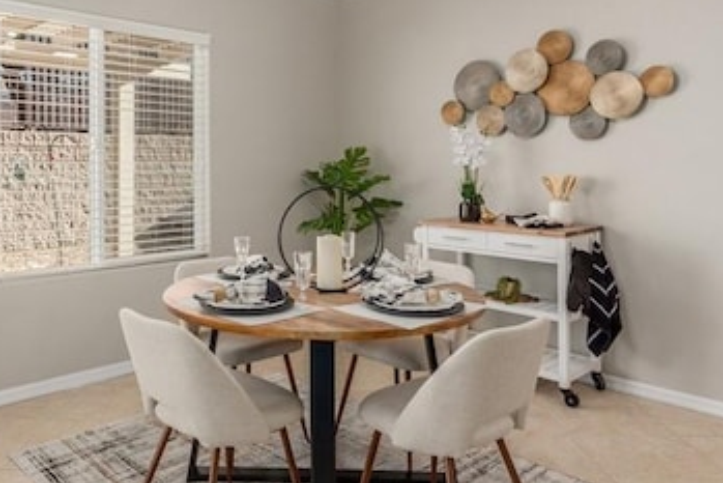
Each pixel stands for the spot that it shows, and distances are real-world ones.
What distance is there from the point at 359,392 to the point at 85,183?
1.92m

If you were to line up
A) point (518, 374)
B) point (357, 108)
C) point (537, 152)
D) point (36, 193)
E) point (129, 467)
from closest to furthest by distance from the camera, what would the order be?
1. point (518, 374)
2. point (129, 467)
3. point (36, 193)
4. point (537, 152)
5. point (357, 108)

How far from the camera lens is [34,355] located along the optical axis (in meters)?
3.22

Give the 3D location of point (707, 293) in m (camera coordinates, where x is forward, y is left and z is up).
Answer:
(3.46, -1.68, -0.23)

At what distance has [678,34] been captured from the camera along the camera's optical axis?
132 inches

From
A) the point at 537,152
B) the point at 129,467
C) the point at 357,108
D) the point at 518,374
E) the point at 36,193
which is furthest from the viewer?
the point at 357,108

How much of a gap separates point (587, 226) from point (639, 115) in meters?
0.65

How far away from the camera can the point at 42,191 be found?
319cm

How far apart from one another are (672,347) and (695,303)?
0.85ft

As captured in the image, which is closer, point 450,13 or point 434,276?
point 434,276

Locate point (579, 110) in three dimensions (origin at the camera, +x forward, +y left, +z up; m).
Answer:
(3.68, -1.19, 0.75)

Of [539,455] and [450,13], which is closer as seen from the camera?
[539,455]

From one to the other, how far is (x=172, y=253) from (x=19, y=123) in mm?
1241

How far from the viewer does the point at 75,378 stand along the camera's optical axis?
11.2ft

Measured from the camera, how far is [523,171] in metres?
3.97

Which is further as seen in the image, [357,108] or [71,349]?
[357,108]

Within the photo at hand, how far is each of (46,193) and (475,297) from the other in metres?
2.32

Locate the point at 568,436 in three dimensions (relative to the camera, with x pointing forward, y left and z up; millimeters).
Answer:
(3131, -902, -857)

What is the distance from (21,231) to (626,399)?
3.31 m

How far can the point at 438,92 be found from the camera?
14.1 ft

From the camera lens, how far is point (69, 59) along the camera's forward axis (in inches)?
126

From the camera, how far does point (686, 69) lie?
133 inches

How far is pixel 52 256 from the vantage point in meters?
3.28
